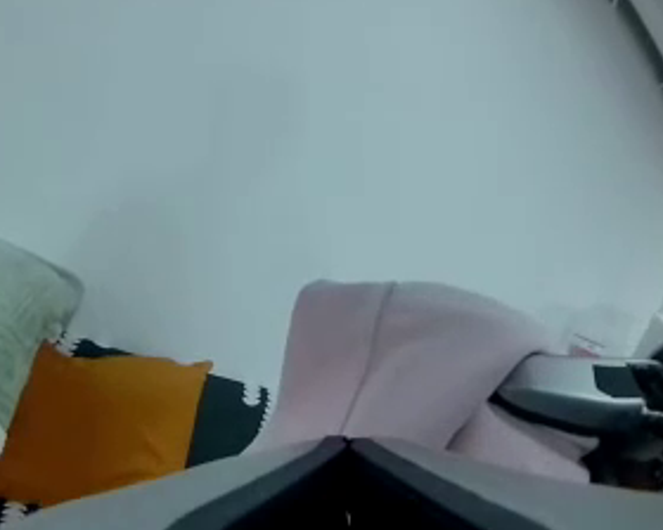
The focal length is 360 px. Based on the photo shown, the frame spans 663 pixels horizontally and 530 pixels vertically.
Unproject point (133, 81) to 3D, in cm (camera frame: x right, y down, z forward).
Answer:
(-45.4, -41.9, 71.3)

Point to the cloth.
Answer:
[394, 365]

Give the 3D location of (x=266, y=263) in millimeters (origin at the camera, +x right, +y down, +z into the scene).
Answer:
(-167, -3, 909)

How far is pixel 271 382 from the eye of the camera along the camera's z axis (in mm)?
971

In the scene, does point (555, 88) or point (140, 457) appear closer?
point (140, 457)

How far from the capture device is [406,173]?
3.300 feet

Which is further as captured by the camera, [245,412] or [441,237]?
[441,237]

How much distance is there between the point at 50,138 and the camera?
26.32 inches

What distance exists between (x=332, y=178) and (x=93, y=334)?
2.373 ft

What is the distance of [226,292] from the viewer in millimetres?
885

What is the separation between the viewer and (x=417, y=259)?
1.072 metres

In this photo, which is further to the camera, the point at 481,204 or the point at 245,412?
the point at 481,204

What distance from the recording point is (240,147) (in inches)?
32.80

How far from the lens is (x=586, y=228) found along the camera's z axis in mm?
1373

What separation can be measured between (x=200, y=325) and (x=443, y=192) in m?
0.802

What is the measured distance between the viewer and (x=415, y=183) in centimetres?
102.3

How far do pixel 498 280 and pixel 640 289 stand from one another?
4.293 ft

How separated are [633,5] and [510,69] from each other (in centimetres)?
112.0
